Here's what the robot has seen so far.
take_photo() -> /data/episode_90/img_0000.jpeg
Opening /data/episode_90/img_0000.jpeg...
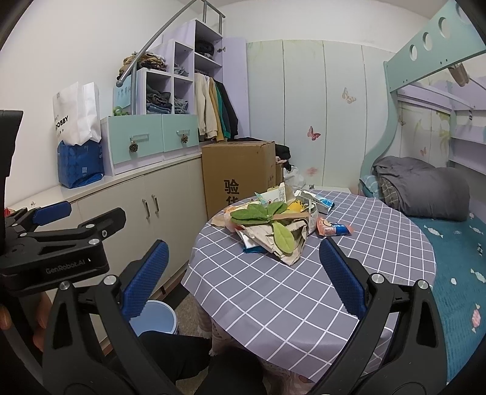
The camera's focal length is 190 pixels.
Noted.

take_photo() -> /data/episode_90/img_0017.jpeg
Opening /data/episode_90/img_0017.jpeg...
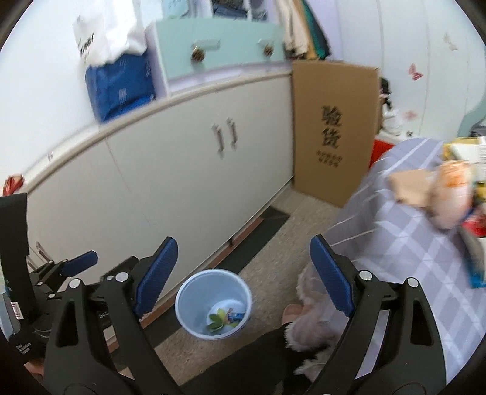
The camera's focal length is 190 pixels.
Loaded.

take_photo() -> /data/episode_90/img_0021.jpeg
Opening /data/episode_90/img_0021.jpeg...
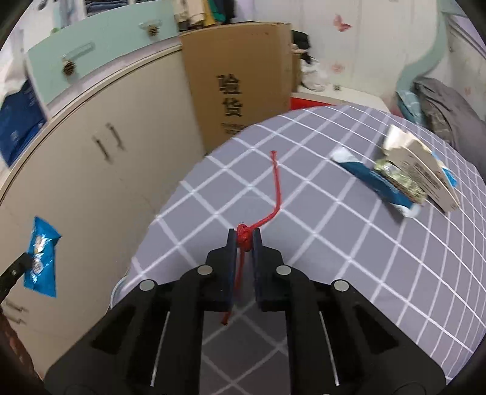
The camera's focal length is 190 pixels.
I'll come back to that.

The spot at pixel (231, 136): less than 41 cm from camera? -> No
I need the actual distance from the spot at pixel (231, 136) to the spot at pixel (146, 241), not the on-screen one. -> 88.3 cm
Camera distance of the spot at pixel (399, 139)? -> 13.9 cm
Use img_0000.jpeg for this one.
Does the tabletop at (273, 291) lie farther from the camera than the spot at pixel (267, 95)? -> No
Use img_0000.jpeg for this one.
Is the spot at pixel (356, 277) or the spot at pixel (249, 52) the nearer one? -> The spot at pixel (356, 277)
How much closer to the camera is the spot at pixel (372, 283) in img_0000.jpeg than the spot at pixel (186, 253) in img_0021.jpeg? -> 6.5 cm
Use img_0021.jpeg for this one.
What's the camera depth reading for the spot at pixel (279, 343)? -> 8.1 cm
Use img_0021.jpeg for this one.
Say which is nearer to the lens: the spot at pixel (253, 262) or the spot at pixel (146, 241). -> The spot at pixel (253, 262)
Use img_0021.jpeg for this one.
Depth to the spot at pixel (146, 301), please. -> 5.6 cm
